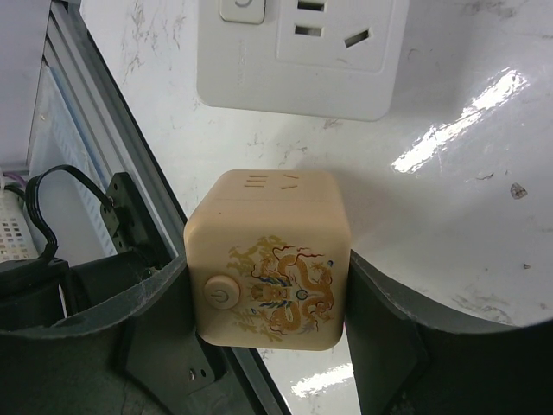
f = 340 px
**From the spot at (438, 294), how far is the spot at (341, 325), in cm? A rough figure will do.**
5 cm

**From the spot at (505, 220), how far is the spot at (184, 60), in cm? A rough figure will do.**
21 cm

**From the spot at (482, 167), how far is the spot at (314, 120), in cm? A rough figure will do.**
8 cm

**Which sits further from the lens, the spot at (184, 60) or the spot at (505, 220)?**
the spot at (184, 60)

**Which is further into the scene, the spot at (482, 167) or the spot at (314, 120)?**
the spot at (314, 120)

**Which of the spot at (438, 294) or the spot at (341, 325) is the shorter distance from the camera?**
the spot at (341, 325)

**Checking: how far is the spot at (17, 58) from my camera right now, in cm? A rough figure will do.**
40 cm

